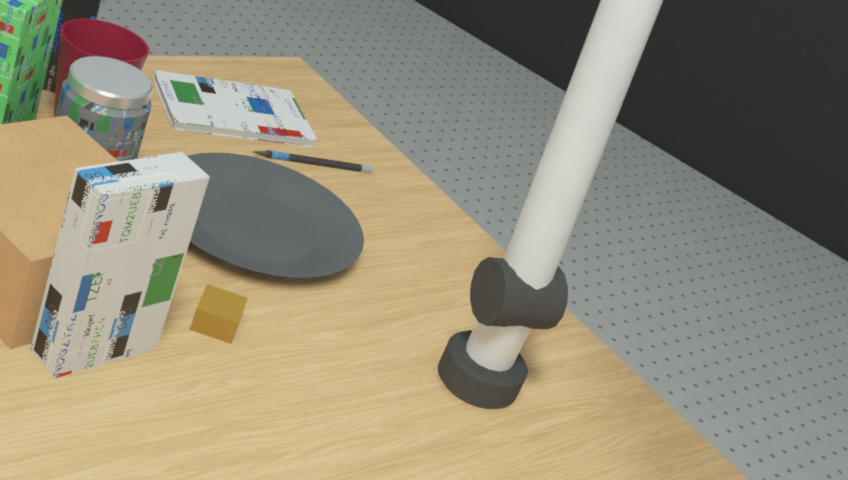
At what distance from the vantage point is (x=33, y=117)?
1.217 meters

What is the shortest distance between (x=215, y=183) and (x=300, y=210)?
9.2 centimetres

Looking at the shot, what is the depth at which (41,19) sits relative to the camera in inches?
44.44

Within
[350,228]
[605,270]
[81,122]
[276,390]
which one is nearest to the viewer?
[276,390]

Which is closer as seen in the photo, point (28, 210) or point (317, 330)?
point (28, 210)

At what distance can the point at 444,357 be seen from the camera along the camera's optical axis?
1156 mm

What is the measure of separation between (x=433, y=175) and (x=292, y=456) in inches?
92.48

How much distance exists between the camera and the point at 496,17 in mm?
4251

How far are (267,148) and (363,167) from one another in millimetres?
112

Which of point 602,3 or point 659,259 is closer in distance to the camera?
point 602,3

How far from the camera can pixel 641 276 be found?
325.8 centimetres

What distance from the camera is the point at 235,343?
1.100 meters

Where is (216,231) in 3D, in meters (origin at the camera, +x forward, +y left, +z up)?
(1.231, 0.203, 0.008)

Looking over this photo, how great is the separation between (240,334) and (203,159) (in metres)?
0.268

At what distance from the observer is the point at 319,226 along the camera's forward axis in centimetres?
130.3

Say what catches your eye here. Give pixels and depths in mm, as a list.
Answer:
- box [117,261]: 952 mm
- plate [273,218]: 1289 mm

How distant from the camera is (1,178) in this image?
1026 mm

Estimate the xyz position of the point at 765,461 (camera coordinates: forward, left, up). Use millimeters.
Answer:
(2733, -742, -481)
